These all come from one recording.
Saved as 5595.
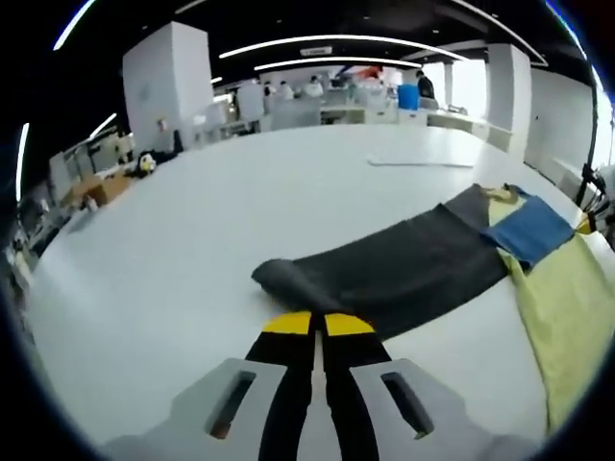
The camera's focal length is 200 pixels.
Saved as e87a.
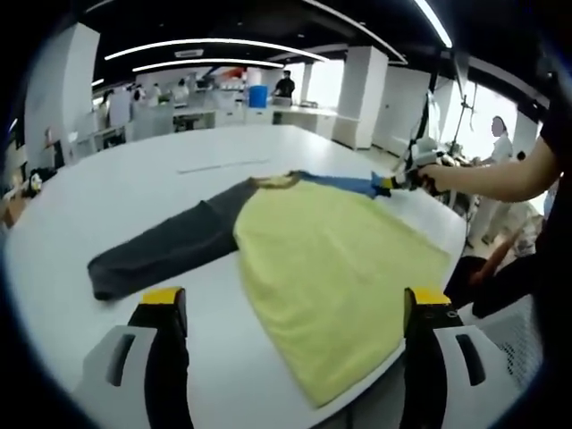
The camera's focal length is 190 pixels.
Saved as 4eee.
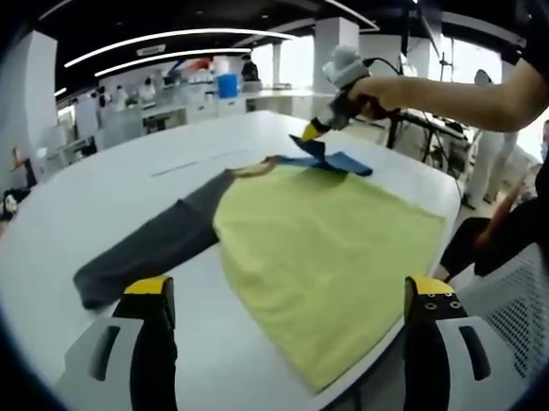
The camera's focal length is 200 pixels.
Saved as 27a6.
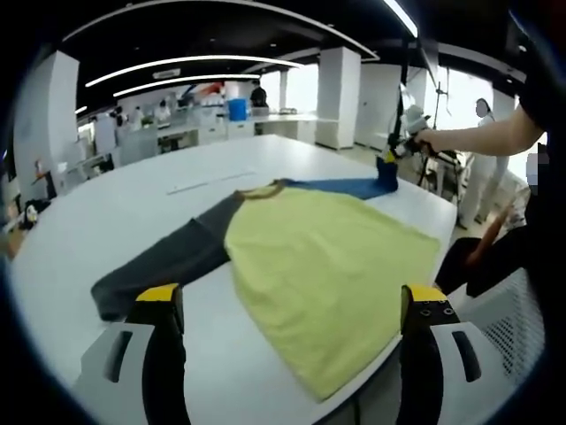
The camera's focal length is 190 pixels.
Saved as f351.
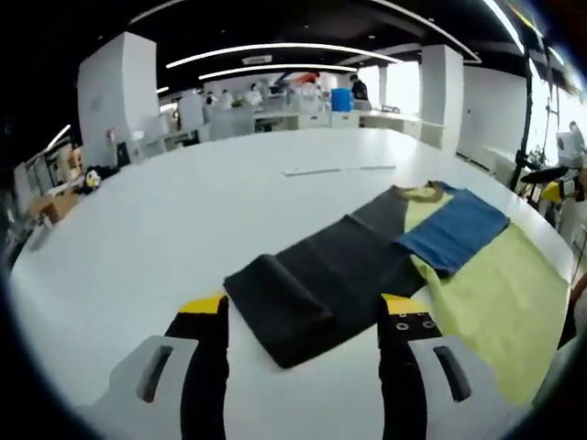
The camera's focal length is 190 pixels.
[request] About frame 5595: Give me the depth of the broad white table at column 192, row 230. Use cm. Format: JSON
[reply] {"result_cm": 26.7}
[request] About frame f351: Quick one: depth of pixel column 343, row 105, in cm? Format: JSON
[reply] {"result_cm": 228.1}
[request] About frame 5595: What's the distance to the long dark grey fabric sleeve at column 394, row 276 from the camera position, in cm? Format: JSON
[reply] {"result_cm": 16.9}
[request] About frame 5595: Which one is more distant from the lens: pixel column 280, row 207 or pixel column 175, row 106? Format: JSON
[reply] {"result": "pixel column 175, row 106"}
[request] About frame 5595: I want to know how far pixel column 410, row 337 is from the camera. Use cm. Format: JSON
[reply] {"result_cm": 12.5}
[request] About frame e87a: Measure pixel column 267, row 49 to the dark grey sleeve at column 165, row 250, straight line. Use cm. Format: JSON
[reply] {"result_cm": 700.6}
